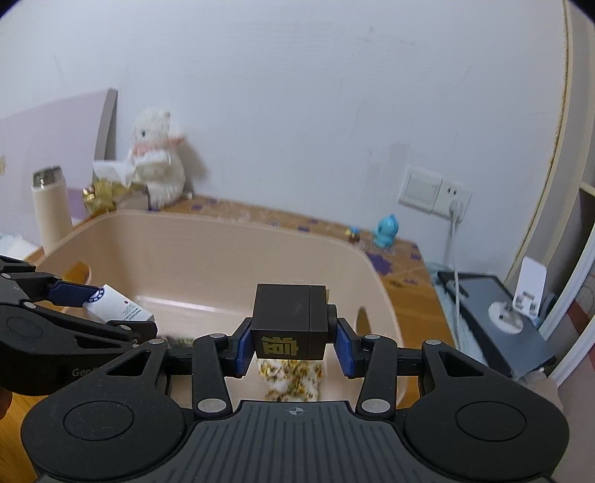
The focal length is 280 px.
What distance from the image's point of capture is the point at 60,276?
0.629ft

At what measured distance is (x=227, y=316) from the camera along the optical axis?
31.9cm

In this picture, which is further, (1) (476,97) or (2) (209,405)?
(1) (476,97)

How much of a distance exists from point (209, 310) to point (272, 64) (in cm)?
51.3

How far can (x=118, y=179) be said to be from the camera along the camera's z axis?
0.472 m

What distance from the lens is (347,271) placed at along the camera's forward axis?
0.925 ft

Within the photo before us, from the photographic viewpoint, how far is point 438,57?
0.415 meters

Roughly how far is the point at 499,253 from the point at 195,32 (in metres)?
0.957

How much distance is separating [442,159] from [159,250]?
1.898 feet

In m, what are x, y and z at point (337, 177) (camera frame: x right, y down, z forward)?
(0.089, -0.184, 0.596)

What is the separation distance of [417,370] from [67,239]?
0.977 ft

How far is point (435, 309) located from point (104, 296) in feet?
1.473

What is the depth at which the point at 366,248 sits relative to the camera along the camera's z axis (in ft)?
1.832

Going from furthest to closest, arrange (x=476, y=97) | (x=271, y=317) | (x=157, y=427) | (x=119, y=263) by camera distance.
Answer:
(x=476, y=97) > (x=119, y=263) > (x=271, y=317) > (x=157, y=427)

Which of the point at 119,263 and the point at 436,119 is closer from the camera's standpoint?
the point at 119,263

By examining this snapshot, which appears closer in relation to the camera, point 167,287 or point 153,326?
point 153,326

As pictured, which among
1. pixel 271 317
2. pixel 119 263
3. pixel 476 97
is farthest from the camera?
pixel 476 97

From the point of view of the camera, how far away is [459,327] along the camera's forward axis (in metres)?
0.469

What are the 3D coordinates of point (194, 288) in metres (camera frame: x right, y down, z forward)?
(-0.124, 0.035, 0.318)

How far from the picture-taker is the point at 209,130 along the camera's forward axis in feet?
1.916

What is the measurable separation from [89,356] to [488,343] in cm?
56.8

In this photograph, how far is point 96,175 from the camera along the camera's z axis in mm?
478

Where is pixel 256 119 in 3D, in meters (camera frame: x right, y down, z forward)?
(-0.092, -0.313, 0.558)
